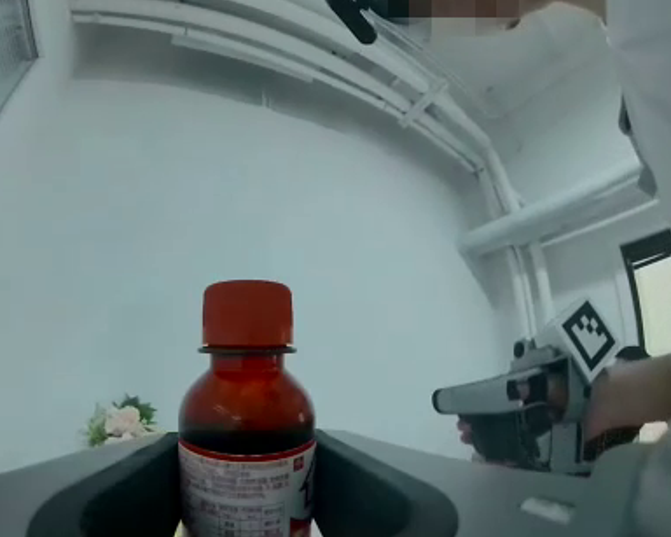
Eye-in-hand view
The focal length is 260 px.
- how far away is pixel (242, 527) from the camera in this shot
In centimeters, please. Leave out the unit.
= 6.3
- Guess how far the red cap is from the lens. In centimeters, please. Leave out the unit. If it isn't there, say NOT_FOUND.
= 9.0
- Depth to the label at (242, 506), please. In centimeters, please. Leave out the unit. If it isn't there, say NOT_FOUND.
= 6.5
